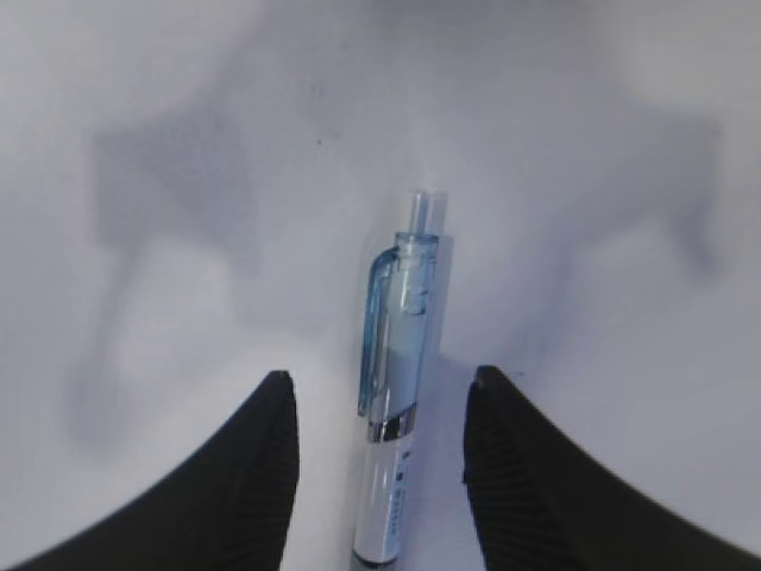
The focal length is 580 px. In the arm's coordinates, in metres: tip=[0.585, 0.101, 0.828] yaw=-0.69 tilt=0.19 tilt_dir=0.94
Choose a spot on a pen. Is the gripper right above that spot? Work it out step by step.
Pen: at (396, 406)
Going straight down, the gripper lands at: (376, 343)
Gap right in the image ≈ 0.005 m
Gap up in the image ≈ -0.015 m
Image right, in the arm's axes = (cos(yaw), sin(yaw)) = (cos(-0.69), sin(-0.69)) = (0.771, -0.637)
Image up, in the arm's axes = (-sin(yaw), cos(yaw)) = (0.637, 0.771)
Move = gap right · image right + gap up · image up = 0.005 · (0.771, -0.637) + (-0.015) · (0.637, 0.771) = (-0.006, -0.015) m
Target = tip + move = (0.585, 0.101) + (-0.006, -0.015) = (0.579, 0.086) m
Length of the move = √((-0.006)² + (-0.015)²) = 0.016 m
Lined up (within 0.02 m)? 0.016 < 0.02, so yes
